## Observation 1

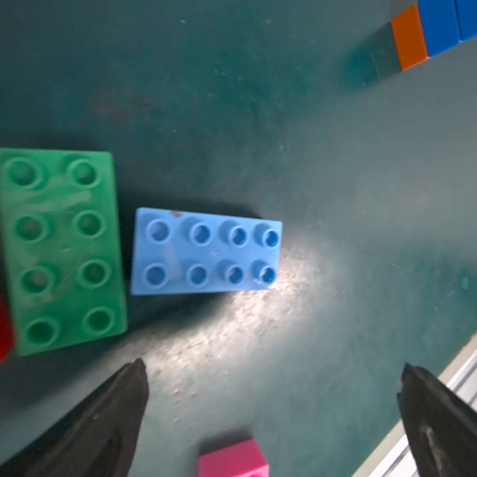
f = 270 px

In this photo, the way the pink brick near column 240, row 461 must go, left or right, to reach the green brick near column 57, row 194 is left.
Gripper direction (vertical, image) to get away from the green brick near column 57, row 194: down.
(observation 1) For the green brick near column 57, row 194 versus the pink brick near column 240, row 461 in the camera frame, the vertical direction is up.
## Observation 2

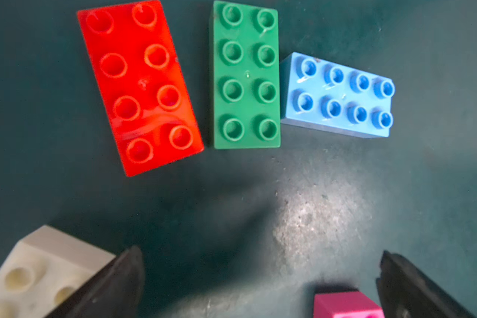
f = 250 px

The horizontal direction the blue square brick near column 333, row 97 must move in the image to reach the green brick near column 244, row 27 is left.
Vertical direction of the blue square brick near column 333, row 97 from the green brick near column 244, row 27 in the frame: down
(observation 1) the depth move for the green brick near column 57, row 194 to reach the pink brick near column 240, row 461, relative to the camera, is farther
